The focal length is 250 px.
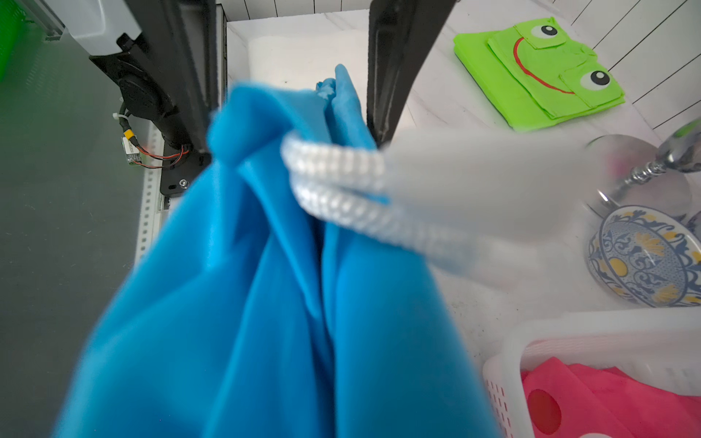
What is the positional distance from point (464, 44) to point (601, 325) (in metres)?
0.478

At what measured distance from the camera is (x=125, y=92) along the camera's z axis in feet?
0.913

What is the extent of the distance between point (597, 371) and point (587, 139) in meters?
0.341

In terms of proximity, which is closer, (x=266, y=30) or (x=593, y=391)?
(x=593, y=391)

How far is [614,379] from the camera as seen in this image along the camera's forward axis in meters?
0.257

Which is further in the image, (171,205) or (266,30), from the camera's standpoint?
(266,30)

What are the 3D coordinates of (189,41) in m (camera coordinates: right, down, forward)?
(-0.041, -0.044, 0.066)

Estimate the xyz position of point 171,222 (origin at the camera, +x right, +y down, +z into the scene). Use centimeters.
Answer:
(-5.2, 0.1, 7.5)

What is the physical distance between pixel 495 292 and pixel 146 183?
0.492 metres

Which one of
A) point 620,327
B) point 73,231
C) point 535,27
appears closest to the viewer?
point 620,327

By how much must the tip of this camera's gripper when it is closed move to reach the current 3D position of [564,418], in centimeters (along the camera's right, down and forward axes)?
(22.0, 13.4, 14.8)

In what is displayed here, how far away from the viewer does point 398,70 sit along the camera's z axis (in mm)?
72

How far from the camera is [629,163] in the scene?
383mm

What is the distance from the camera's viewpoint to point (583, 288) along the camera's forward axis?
317mm

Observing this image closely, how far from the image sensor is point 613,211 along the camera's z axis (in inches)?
13.12

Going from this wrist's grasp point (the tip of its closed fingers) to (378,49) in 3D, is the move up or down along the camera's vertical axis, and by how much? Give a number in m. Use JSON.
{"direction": "up", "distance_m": 0.101}

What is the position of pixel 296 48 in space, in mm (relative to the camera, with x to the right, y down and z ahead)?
(-86, -297, 458)

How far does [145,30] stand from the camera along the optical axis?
63 mm

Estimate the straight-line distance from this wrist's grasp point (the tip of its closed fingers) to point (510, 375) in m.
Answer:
0.170

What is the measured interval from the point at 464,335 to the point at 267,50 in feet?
1.739

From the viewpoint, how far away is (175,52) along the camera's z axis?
0.212 feet

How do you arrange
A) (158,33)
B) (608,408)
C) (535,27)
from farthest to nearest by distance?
1. (535,27)
2. (608,408)
3. (158,33)

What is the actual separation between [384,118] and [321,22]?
549 millimetres

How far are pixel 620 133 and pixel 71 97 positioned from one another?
0.920m

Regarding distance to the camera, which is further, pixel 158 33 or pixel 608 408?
pixel 608 408

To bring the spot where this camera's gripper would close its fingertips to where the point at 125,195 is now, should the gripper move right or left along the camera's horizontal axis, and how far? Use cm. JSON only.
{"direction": "left", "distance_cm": 30.1}

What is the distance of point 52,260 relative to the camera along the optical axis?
0.303m
